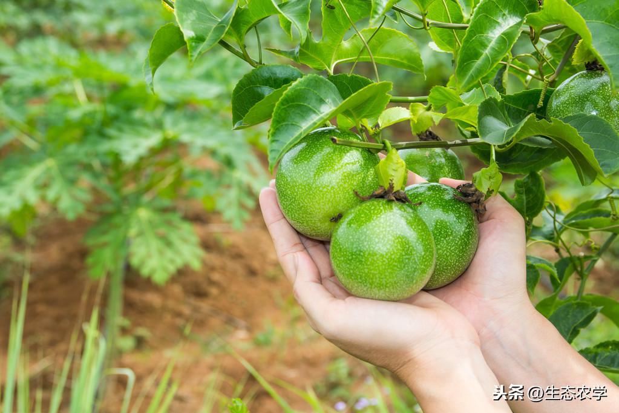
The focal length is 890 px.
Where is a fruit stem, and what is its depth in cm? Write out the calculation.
Pixel: (409, 143)
Opposite edges: (333, 142), (487, 143)
Size in pixels = sqrt((487 - 333)^2 + (143 - 142)^2) = 154 px
Real size: about 9.2 cm
Depth = focal length * real size / size in pixels = 890 * 9.2 / 154 = 53.2 cm
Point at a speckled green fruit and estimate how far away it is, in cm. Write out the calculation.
Pixel: (324, 181)
Opposite edges: (290, 223), (358, 137)
Size in pixels = sqrt((358 - 290)^2 + (223 - 137)^2) = 110 px
Real size: about 6.7 cm
Depth = focal length * real size / size in pixels = 890 * 6.7 / 110 = 54.2 cm
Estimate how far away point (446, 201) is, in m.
0.57
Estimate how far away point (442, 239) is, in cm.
56.2
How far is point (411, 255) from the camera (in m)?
0.52
